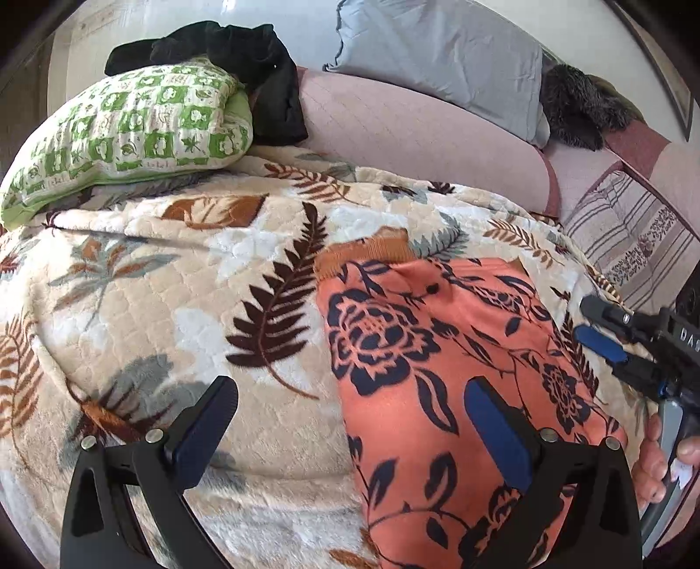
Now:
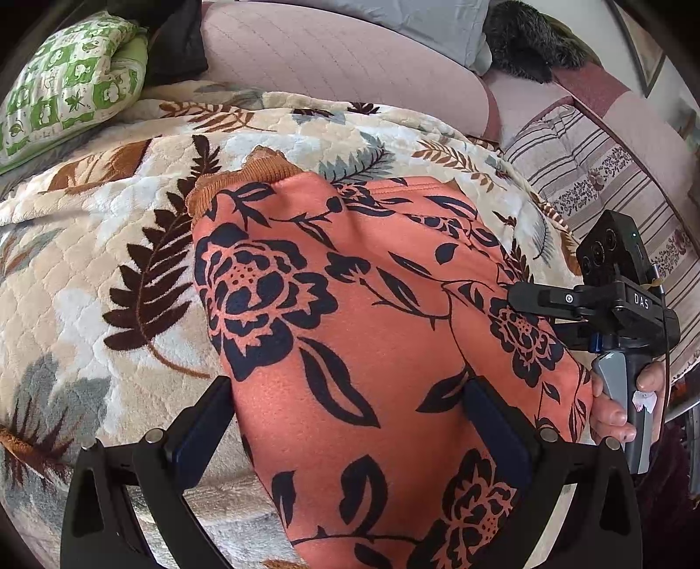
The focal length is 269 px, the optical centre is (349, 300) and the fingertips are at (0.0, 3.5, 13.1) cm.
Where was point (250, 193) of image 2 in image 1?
[373, 268]
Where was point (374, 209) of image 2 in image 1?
[455, 287]
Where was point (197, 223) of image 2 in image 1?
[323, 281]
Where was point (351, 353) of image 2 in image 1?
[450, 382]
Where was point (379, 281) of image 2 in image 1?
[465, 342]
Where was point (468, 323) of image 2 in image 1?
[527, 378]
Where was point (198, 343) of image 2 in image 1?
[312, 373]
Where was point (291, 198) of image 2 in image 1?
[403, 277]
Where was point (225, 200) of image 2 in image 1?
[353, 269]
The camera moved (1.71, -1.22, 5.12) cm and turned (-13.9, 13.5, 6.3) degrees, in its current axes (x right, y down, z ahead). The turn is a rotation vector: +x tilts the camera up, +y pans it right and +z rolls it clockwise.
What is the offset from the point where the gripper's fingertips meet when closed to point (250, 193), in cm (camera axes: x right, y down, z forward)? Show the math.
Same point in image 1: (373, 268)
Lens distortion: too large to triangulate
Depth by eye: about 12.7 cm
Right of the camera: about -5.2 cm
Down from the camera: about -5.7 cm
Offset = (right, down, depth) - fingertips = (-5.2, -5.7, 12.7) - (0.0, 3.5, 13.1) = (-5.2, -9.2, -0.4) cm
Between the fingers? no
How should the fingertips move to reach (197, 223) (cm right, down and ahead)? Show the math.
Same point in image 1: (323, 281)
Lens distortion: too large to triangulate
Depth by eye: about 12.6 cm
Right of the camera: about -8.3 cm
Down from the camera: about -4.2 cm
Offset = (right, down, depth) - fingertips = (-8.3, -4.2, 12.6) - (0.0, 3.5, 13.1) = (-8.3, -7.7, -0.5) cm
Between the fingers? no
